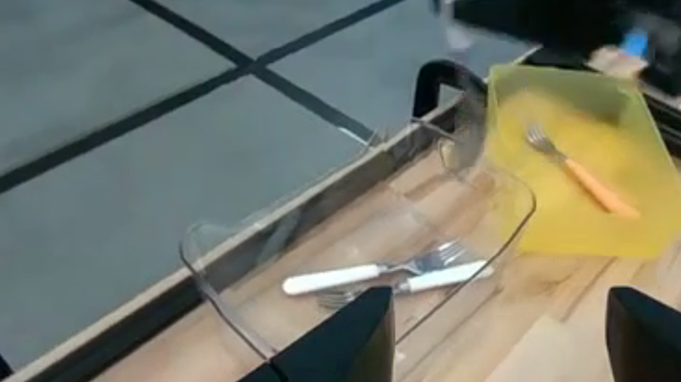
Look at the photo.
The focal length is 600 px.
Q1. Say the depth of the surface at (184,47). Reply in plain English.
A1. From the look of it, the surface at (184,47) is 2.45 m from the camera.

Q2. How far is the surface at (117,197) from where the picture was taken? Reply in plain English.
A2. Relative to the camera, the surface at (117,197) sits at a depth of 1.84 m.

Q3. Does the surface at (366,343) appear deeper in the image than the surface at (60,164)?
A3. nope

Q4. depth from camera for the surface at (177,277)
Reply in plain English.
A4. The depth of the surface at (177,277) is 0.55 m.

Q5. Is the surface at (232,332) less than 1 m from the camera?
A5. yep

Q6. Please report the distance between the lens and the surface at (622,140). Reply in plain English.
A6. In camera coordinates, the surface at (622,140) has a depth of 0.71 m.

